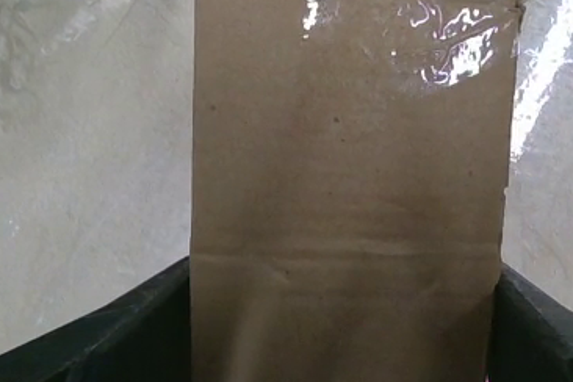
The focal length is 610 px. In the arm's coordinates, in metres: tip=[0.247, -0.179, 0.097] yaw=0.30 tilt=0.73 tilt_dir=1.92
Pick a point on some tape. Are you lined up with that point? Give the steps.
Tape: pixel (437, 47)
Spot straight below the gripper: (342, 270)
Error right in the picture ≈ 0.020 m
Error up in the picture ≈ 0.050 m
Picture right, in the arm's axes = (cos(yaw), sin(yaw)) = (cos(0.30), sin(0.30)) = (0.955, 0.296)
Picture up, in the arm's axes = (-sin(yaw), cos(yaw)) = (-0.296, 0.955)
Move = error right × picture right + error up × picture up = 0.020 × (0.955, 0.296) + 0.050 × (-0.296, 0.955) = (0.004, 0.054) m
Goal = tip + move = (0.247, -0.179) + (0.004, 0.054) = (0.251, -0.125) m
Length of the move = √(0.004² + 0.054²) = 0.054 m
Lined up (within 0.02 m)? 0.054 ≥ 0.02, so no
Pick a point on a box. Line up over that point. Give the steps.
Box: pixel (351, 229)
Spot straight below the gripper: (342, 270)
Error right in the picture ≈ 0.004 m
Error up in the picture ≈ 0.016 m
Picture right, in the arm's axes = (cos(yaw), sin(yaw)) = (cos(0.30), sin(0.30)) = (0.955, 0.296)
Picture up, in the arm's axes = (-sin(yaw), cos(yaw)) = (-0.296, 0.955)
Move = error right × picture right + error up × picture up = 0.004 × (0.955, 0.296) + 0.016 × (-0.296, 0.955) = (-0.001, 0.016) m
Goal = tip + move = (0.247, -0.179) + (-0.001, 0.016) = (0.246, -0.163) m
Length of the move = √((-0.001)² + 0.016²) = 0.016 m
Lined up before moving (within 0.02 m)? 0.016 < 0.02, so yes
